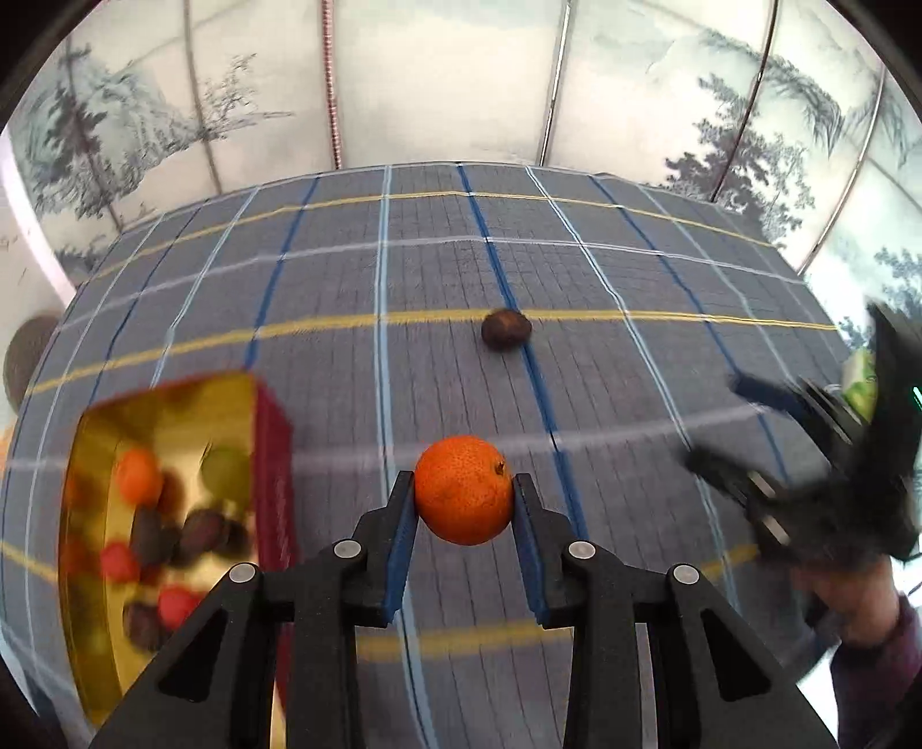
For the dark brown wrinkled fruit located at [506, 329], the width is thirty-six millimetres.
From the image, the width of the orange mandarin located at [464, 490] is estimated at twenty-nine millimetres.
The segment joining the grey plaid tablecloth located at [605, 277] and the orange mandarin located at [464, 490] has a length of two hundred ninety-one millimetres.
